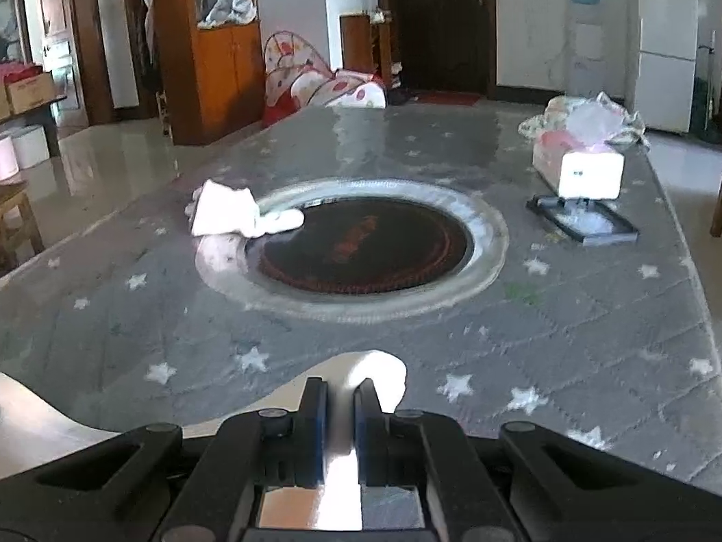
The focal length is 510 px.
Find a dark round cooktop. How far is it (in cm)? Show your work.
Location: (365, 249)
Edge pixels: (246, 253), (469, 240)
Span in the image = sqrt((469 - 246)^2 + (253 - 240)^2) = 223 px
Actual span: about 22.7 cm
Depth = focal length * actual span / span in the image = 510 * 22.7 / 223 = 51.9 cm
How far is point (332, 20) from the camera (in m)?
3.58
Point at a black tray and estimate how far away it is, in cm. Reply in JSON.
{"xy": [581, 218], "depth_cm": 51.5}
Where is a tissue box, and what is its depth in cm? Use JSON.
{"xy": [577, 163], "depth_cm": 54.9}
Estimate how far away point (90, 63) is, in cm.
425.8
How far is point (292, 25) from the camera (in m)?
3.60
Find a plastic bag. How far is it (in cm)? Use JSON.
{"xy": [591, 115], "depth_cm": 59.1}
